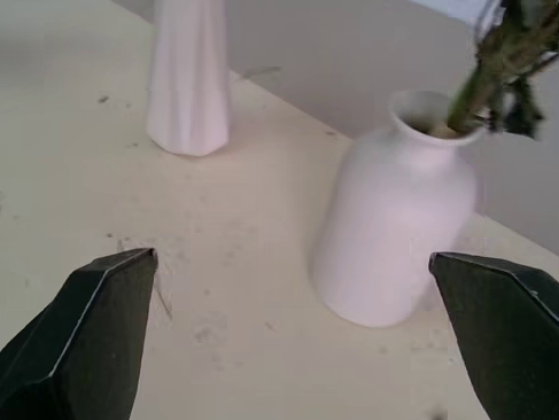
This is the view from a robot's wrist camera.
the point at (188, 10) distance to camera	315 mm.
viewer distance to the point at (106, 86)	455 mm.
estimated 3D distance, the point at (188, 10) to the point at (540, 413)	315 mm.
the point at (169, 178) vs the point at (540, 413) nearer camera	The point at (540, 413).
the point at (230, 249) z distance from camera	327 mm.
which farther the point at (67, 393) or the point at (409, 176)	The point at (409, 176).
